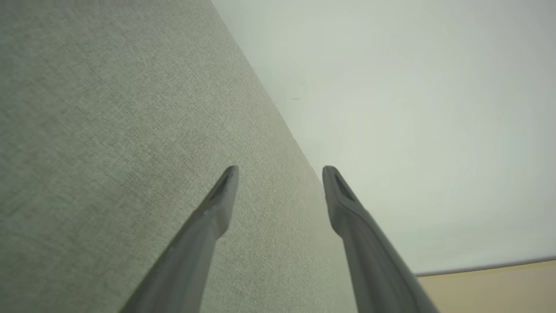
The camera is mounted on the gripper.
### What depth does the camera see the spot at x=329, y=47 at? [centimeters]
47.1 cm

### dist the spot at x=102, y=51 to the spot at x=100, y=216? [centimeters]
10.0 cm

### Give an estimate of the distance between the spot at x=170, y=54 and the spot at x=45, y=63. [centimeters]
8.9 cm

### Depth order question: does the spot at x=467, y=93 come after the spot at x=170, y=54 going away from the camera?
yes

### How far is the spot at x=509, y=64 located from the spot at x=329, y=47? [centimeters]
39.5 cm

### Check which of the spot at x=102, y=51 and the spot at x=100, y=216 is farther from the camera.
the spot at x=102, y=51

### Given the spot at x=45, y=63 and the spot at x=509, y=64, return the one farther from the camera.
the spot at x=509, y=64

